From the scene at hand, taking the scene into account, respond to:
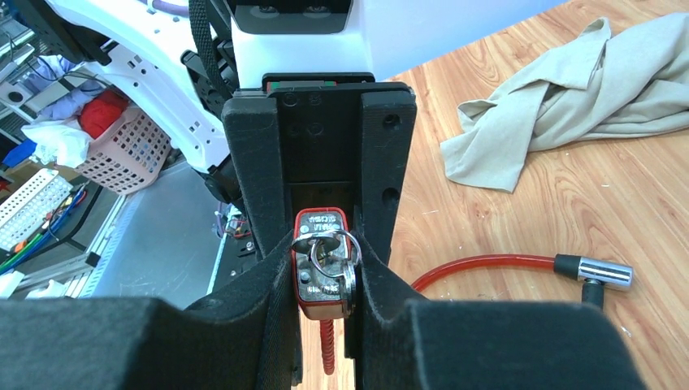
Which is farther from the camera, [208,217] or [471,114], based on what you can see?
[208,217]

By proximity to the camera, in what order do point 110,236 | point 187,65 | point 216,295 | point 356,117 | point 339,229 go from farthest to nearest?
point 110,236, point 187,65, point 356,117, point 339,229, point 216,295

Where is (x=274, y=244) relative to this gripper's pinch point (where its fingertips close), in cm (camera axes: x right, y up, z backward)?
(-2.4, -0.4, -0.8)

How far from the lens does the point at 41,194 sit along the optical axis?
47.75 inches

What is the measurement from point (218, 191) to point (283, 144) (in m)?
0.417

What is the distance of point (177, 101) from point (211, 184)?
0.132 meters

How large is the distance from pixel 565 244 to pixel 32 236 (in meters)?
1.482

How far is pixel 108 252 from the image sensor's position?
0.814 metres

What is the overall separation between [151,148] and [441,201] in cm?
80.5

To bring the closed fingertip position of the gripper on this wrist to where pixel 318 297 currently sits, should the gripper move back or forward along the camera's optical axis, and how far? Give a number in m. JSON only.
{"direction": "back", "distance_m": 0.041}

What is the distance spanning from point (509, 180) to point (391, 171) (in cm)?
35.6

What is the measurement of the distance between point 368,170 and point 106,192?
49.43 inches

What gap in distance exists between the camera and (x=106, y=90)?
837 millimetres

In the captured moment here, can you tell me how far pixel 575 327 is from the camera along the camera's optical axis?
33mm

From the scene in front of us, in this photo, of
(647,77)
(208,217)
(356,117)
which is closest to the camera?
(356,117)

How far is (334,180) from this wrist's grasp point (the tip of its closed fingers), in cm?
3.6

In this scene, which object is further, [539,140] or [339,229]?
[539,140]

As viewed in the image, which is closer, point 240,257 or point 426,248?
point 426,248

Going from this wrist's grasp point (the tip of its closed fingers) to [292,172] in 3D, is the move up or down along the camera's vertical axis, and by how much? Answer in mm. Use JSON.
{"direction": "up", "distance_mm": 29}

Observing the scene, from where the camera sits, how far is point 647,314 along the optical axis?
0.305 m

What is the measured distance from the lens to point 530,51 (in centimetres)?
60.0

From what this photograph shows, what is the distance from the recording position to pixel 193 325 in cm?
3.9

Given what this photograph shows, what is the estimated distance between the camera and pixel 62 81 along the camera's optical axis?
784 mm

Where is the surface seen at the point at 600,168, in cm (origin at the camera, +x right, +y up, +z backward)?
(30.6, 2.9, -41.0)

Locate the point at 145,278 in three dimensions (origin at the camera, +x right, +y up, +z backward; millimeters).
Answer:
(-384, -167, -679)

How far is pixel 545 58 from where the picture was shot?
0.479 metres

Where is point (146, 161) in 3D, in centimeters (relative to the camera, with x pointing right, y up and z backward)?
(-51.6, 8.4, -92.1)
